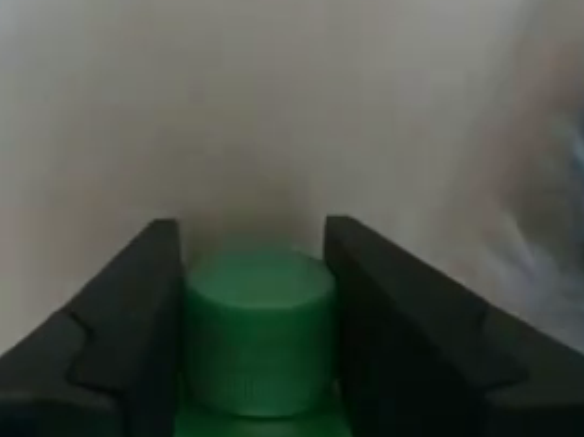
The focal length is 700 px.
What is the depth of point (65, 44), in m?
0.108
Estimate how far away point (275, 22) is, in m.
0.111
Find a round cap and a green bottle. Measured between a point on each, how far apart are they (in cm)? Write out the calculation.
Round cap: at (262, 293), depth ≈ 8.6 cm
Green bottle: at (262, 435), depth ≈ 8.3 cm
Offset across the image ≈ 1.6 cm
Depth offset = 8.6 − 8.3 = 0.3 cm
Total distance = √(offset across the image² + depth offset²) = √(1.6² + 0.3²) = 1.6 cm
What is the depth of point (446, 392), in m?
0.063
